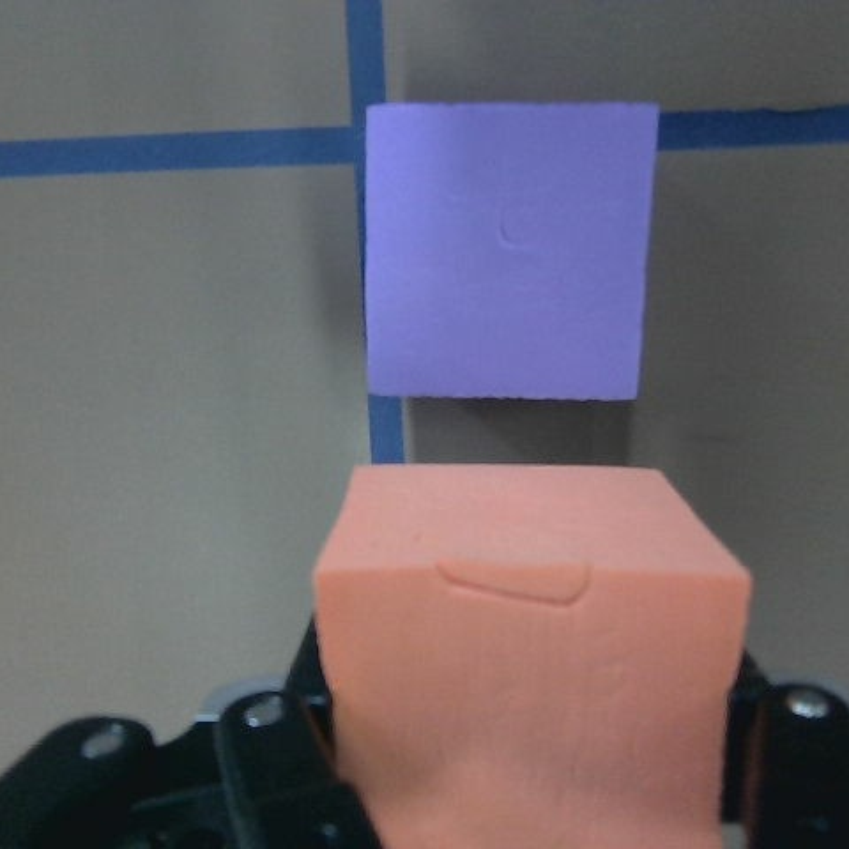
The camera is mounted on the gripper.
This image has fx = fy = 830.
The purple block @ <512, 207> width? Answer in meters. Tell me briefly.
A grasp on the purple block @ <512, 207> requires a jaw opening of about 0.058 meters.
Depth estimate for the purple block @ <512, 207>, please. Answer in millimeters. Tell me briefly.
The range from the camera to the purple block @ <512, 207> is 169 millimeters.
